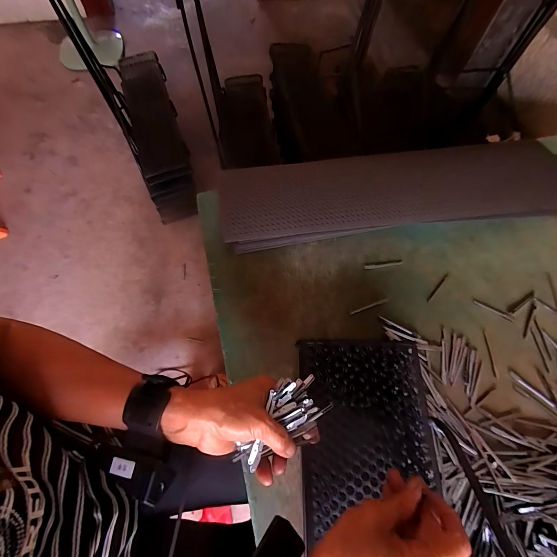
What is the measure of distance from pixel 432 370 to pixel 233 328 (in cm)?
29.2

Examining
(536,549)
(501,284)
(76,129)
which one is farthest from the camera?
(76,129)

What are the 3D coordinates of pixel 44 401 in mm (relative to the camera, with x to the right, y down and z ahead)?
(-209, 110, 269)

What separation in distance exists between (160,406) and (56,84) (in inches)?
67.69

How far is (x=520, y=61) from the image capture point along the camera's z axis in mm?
1019

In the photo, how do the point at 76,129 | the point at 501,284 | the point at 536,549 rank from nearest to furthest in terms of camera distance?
the point at 536,549 → the point at 501,284 → the point at 76,129

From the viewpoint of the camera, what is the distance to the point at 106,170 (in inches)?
49.44

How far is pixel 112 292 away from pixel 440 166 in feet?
3.392

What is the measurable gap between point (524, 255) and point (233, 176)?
1.734 feet

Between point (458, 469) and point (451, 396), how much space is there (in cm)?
8.8

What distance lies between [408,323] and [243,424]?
0.309 metres

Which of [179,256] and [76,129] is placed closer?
[179,256]

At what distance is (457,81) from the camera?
3.732ft

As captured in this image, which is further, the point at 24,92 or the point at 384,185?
the point at 24,92

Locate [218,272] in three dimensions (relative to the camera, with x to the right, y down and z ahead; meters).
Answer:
(-0.094, -0.009, 0.469)

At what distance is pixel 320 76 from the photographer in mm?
1039

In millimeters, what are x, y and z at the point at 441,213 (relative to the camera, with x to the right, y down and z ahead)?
(279, -110, 507)

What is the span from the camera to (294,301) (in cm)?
45.7

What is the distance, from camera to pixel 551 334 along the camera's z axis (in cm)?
45.5

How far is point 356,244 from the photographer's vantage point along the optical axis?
51.0 cm

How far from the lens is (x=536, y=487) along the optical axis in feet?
1.173

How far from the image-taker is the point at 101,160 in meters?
1.270

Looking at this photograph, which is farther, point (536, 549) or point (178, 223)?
point (178, 223)
